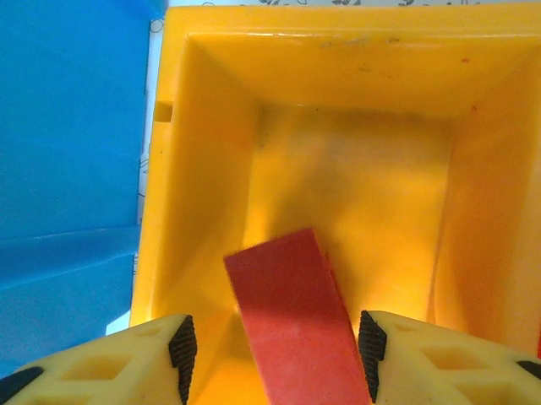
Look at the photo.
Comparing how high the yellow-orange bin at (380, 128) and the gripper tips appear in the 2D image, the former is higher.
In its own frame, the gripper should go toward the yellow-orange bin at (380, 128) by 5.3 cm right and 3.6 cm up.
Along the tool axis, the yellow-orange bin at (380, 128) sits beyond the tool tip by 9.3 cm.
